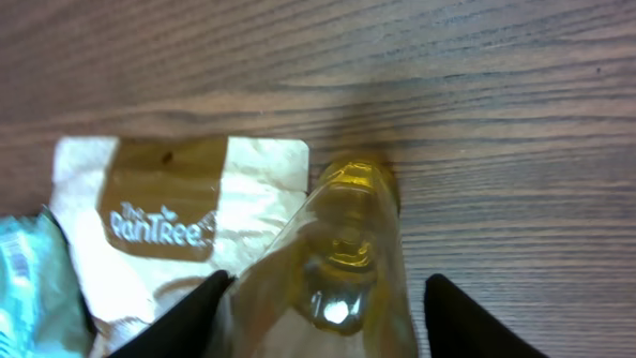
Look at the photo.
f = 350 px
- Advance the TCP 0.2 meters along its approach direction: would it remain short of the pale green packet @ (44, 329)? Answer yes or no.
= No.
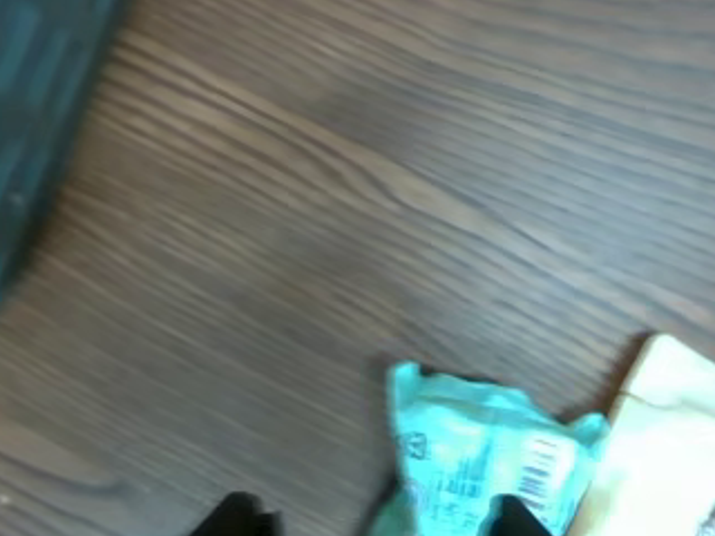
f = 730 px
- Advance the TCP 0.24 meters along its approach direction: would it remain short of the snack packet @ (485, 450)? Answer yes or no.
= No.
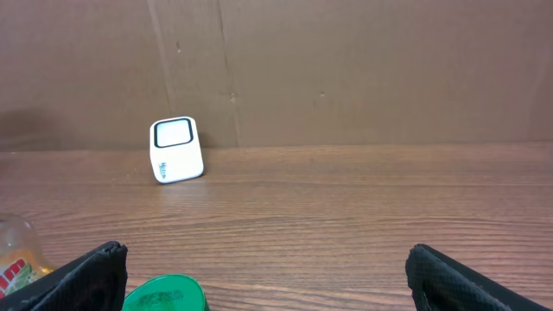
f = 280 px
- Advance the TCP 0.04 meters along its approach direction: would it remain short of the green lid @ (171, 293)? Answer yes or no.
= Yes.
